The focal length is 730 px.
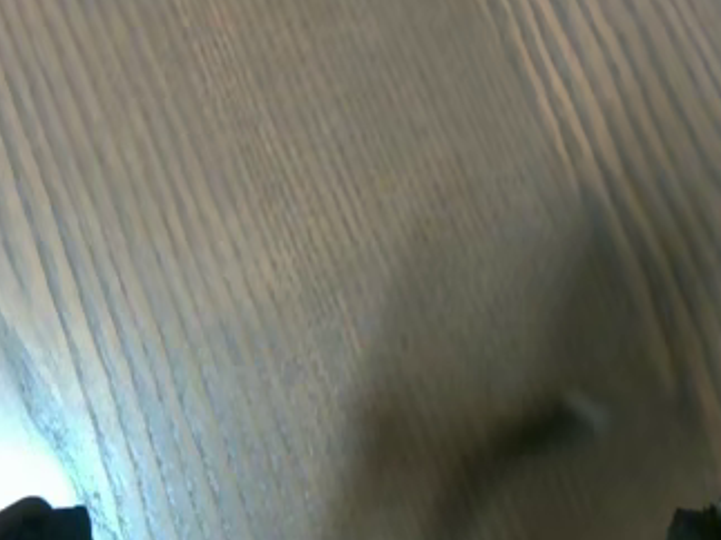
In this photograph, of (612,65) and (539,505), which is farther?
(612,65)

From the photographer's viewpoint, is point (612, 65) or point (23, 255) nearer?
point (23, 255)

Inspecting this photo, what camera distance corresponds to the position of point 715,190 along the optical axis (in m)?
0.268

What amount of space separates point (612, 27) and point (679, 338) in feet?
0.395

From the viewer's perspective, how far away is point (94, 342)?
22.7 centimetres

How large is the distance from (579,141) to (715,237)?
62mm

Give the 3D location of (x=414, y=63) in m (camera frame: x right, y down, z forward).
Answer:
(0.019, -0.074, 0.261)

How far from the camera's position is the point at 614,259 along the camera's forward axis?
0.840ft

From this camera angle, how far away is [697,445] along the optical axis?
0.246 metres

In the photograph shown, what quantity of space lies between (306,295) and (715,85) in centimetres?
17.9

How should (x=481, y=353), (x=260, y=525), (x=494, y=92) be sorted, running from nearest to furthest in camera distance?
(x=260, y=525)
(x=481, y=353)
(x=494, y=92)

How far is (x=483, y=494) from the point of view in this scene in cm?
23.3

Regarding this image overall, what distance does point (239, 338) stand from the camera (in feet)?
0.763

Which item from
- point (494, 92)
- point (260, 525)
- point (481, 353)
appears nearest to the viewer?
point (260, 525)

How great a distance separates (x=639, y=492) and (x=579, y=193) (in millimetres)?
106

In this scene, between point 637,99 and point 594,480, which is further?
point 637,99

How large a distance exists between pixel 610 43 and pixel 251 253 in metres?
0.158

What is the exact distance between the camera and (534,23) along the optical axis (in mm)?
271

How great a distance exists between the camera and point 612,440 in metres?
0.242

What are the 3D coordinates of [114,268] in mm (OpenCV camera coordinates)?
(-77, 0, 232)

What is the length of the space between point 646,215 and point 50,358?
8.19 inches

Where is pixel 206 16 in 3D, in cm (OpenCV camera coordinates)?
(-5.3, -8.7, 25.3)

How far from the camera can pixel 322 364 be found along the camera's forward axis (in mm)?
234
